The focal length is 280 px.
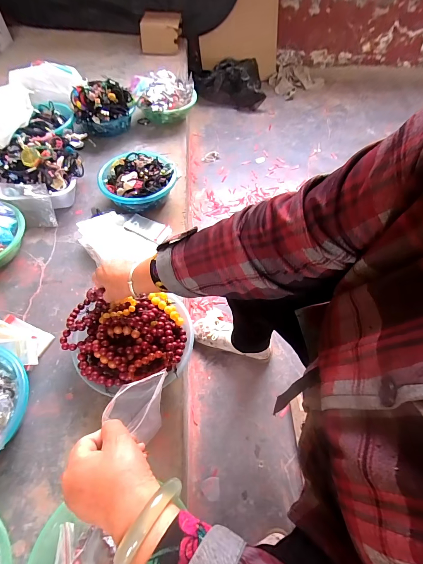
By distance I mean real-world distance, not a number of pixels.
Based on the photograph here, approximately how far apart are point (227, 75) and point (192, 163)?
1.958ft

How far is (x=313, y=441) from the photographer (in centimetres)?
33.9

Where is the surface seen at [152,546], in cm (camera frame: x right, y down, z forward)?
(-4.5, 19.9, 19.5)

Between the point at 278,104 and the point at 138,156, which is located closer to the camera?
the point at 138,156

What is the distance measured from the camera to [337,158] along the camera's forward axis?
4.601 feet

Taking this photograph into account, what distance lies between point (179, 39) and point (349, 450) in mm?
2046

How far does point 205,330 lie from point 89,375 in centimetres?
36.7

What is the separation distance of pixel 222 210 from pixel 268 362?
2.131ft

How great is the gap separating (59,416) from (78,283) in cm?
31.9

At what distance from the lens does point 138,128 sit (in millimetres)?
1195

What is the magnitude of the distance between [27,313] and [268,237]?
0.610 meters

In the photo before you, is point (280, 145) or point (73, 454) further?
point (280, 145)

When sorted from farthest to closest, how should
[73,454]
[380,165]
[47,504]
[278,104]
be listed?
[278,104]
[47,504]
[73,454]
[380,165]

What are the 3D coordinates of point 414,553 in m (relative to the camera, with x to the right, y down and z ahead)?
(0.115, 0.157, 0.155)

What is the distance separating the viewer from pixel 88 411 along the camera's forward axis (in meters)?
0.528

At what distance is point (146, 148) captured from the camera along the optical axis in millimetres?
1093

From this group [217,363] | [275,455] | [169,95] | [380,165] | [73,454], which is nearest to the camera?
[380,165]

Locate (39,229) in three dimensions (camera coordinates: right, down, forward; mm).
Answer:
(-497, -143, 804)

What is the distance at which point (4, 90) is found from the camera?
41.50 inches

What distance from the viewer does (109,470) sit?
0.225m

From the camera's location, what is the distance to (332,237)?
10.31 inches

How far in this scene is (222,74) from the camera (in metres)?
1.580

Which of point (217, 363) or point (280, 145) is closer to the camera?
point (217, 363)
